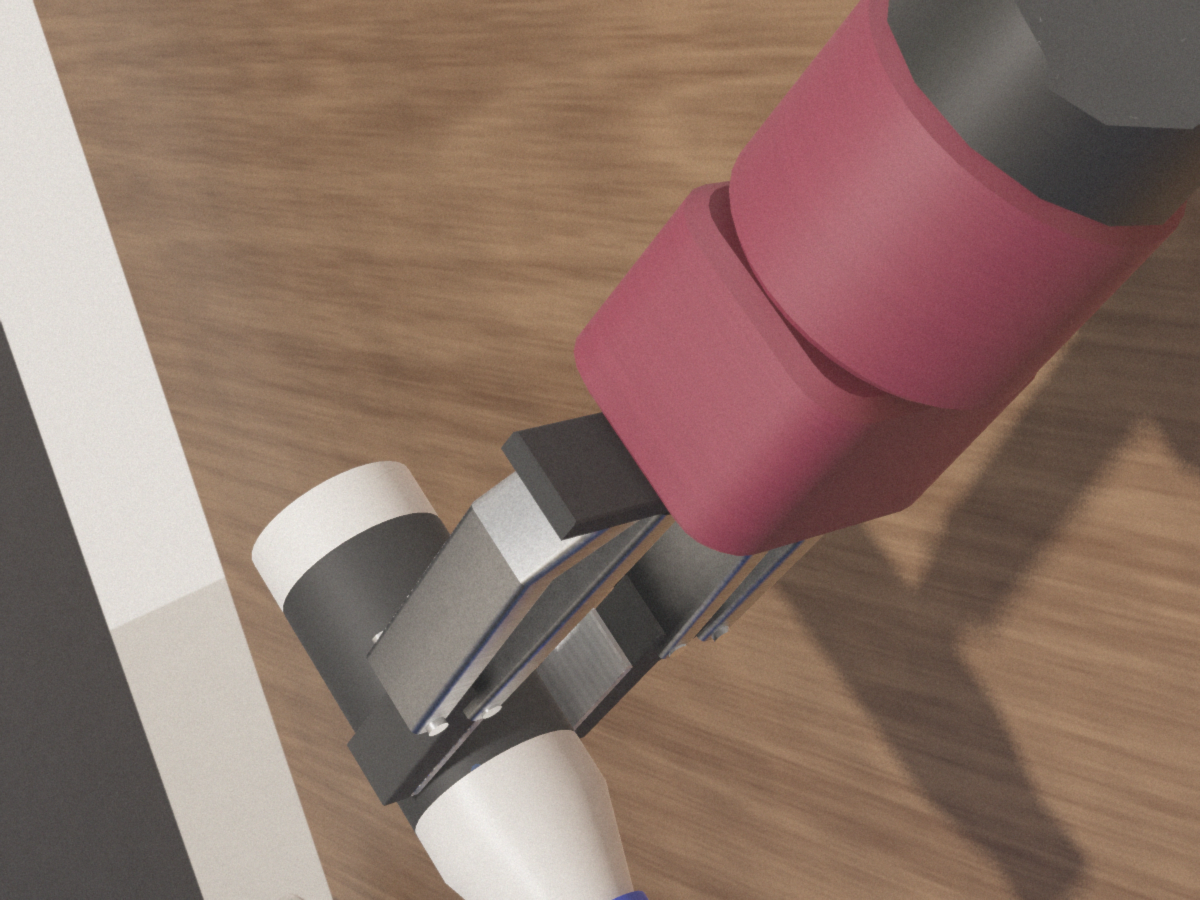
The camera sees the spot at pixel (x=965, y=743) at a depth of 74.7 cm.
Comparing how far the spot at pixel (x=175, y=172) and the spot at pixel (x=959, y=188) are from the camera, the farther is the spot at pixel (x=175, y=172).
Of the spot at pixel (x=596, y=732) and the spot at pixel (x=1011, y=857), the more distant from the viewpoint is the spot at pixel (x=596, y=732).
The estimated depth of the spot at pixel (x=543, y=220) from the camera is 82.9 cm.
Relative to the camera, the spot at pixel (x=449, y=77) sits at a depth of 84.3 cm.
